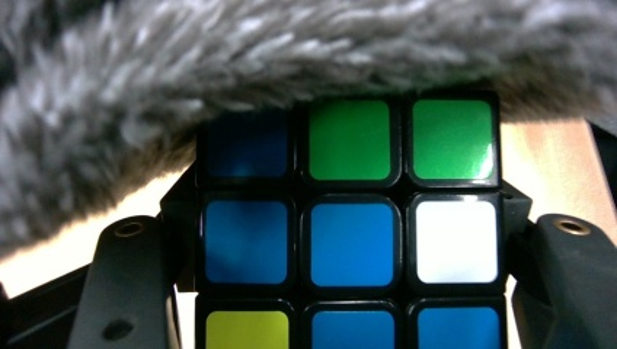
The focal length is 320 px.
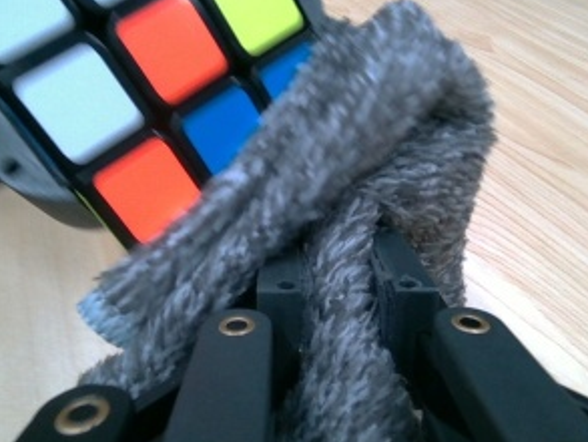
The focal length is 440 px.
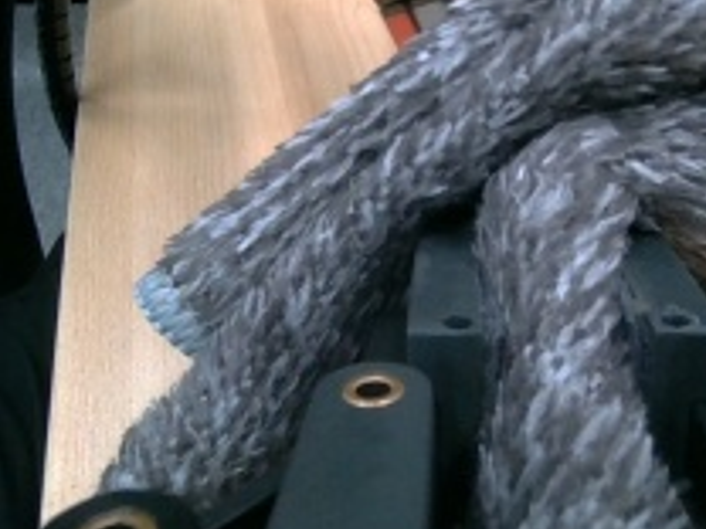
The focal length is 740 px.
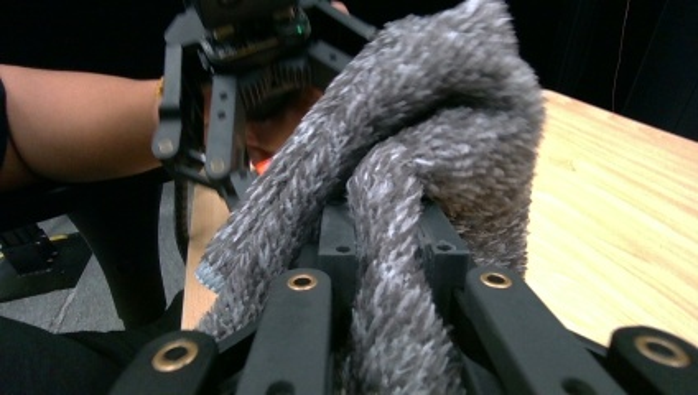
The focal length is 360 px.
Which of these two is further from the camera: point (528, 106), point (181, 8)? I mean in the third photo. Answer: point (181, 8)
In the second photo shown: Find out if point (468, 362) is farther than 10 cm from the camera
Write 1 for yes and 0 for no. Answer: 0
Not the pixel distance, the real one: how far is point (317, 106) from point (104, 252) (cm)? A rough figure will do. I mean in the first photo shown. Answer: 5 cm
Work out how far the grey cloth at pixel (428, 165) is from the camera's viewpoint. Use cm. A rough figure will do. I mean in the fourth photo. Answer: 8 cm
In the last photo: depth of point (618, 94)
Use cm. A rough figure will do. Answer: 120 cm
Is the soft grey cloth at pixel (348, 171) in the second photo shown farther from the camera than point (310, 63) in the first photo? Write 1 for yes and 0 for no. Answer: 1
